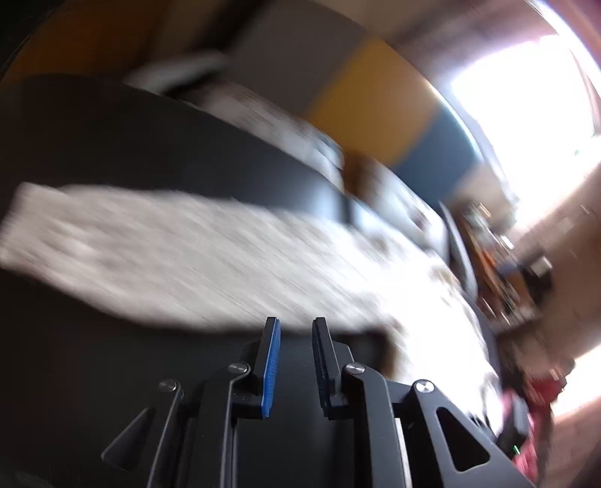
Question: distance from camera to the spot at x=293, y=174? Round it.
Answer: about 30 centimetres

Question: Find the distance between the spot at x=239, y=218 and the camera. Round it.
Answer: about 22 centimetres

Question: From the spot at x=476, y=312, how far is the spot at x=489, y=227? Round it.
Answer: about 118 centimetres

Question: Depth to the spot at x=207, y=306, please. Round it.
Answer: about 16 centimetres

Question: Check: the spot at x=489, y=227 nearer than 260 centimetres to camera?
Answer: yes

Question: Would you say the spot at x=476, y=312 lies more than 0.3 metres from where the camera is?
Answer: yes

